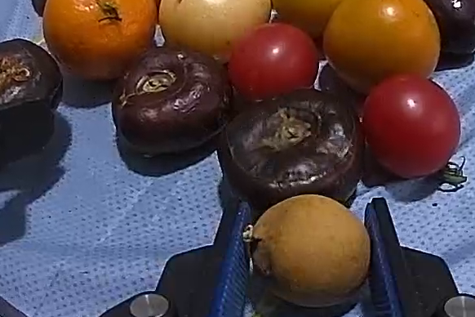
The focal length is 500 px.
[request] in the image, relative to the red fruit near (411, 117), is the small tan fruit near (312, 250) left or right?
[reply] left
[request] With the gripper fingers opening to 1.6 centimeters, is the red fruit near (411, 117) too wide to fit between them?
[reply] yes
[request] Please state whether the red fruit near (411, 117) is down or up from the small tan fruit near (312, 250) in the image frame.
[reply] up
